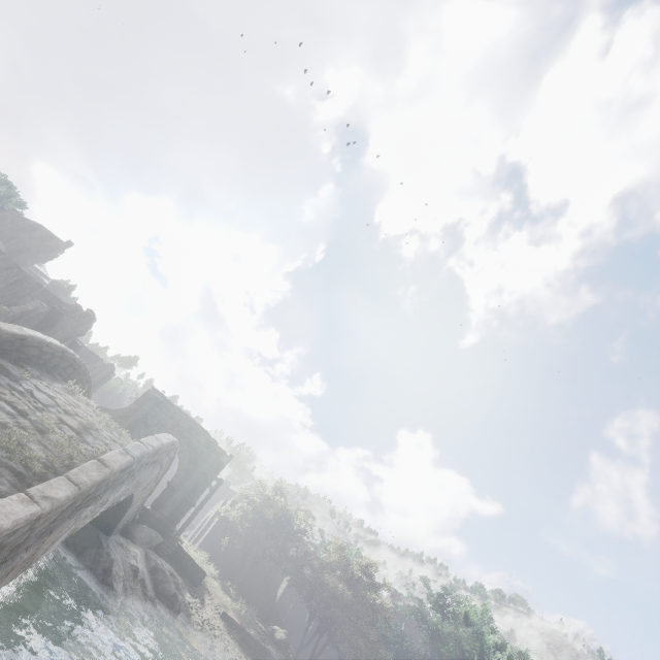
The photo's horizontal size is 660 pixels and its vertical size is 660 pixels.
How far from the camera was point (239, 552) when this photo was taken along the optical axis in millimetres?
34656

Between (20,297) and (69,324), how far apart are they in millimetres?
9633

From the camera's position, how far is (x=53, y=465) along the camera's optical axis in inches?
214

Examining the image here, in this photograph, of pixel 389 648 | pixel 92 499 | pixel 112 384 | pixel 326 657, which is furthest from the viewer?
pixel 112 384

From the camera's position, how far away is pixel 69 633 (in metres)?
9.45

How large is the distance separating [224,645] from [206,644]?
165 cm

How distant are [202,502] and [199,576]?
14.2ft

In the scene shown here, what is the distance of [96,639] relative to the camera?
9.91 m

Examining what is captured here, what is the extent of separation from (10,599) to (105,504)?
20.0 feet

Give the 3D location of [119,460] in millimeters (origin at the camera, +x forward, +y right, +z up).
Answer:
(5703, -3645, -2255)

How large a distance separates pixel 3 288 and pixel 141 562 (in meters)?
33.2

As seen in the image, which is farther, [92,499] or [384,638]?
[384,638]

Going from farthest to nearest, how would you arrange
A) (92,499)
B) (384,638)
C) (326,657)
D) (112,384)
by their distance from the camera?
(112,384), (326,657), (384,638), (92,499)

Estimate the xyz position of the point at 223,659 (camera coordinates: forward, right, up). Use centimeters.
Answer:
(1575, -509, -1573)

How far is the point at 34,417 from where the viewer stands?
6.18m

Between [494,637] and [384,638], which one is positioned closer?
[494,637]

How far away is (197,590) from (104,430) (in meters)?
17.0

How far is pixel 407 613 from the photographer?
28.6m

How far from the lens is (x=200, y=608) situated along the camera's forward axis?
17.2 m

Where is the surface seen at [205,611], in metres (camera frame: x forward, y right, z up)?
(17.80, -6.70, -15.16)

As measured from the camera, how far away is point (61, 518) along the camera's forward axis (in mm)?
4949

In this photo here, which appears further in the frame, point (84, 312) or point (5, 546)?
point (84, 312)

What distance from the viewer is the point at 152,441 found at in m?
7.15
